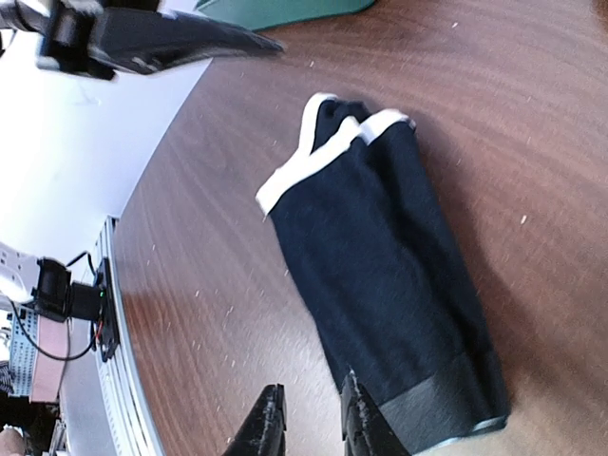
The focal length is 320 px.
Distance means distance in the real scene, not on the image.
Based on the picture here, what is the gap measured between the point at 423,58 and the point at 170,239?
33.0 centimetres

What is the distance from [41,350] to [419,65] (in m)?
0.854

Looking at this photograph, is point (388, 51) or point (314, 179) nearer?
point (314, 179)

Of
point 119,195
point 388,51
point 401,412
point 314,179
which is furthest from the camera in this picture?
point 119,195

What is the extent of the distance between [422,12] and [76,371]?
2.789 feet

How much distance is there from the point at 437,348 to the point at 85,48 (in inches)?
7.84

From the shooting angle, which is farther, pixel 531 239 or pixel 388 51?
pixel 388 51

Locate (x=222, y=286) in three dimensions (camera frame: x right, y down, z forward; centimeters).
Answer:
(-7.5, 5.3, 27.2)

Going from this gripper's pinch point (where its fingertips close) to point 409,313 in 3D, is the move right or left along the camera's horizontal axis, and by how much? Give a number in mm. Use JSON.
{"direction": "right", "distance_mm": 45}

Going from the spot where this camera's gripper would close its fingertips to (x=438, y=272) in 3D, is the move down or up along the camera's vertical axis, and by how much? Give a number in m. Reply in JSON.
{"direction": "up", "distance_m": 0.032}

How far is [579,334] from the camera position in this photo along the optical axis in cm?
10.5

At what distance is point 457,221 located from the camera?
0.163 metres

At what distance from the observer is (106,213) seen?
59.0 cm

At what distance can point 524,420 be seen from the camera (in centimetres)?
10.8

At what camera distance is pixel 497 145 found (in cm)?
15.7

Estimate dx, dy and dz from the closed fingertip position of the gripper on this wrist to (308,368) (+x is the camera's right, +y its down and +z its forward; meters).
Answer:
(-0.002, 0.037, 0.102)

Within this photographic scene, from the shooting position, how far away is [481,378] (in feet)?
0.382

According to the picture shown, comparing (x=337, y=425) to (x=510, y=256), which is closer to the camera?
(x=510, y=256)

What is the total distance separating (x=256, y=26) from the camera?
1.248 feet

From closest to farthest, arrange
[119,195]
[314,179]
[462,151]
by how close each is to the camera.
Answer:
[462,151]
[314,179]
[119,195]

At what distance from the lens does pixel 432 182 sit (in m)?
0.179

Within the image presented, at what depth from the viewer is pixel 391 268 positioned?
0.153m

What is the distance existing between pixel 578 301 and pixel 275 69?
344 millimetres

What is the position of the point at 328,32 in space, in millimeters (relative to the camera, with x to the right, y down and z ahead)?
(20, -199, 291)

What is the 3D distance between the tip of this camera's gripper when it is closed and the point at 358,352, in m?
0.067

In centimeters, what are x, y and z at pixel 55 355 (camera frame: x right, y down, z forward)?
(-60.2, 30.9, 55.7)

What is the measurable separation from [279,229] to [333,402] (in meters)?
0.119
